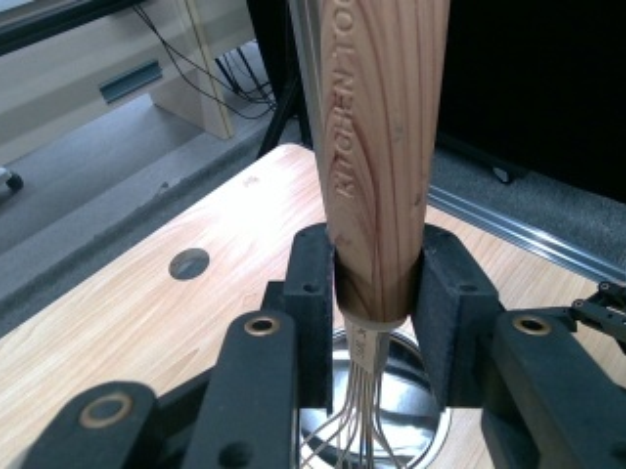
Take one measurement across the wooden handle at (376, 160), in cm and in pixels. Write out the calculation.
Real span ≈ 2.1 cm
Endpoints: (319, 160), (429, 161)
Apparent span = √((429 − 319)² + (161 − 160)²) = 110 px
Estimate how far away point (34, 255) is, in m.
1.379
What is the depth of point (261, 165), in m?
0.623
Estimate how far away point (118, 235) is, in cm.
140.0
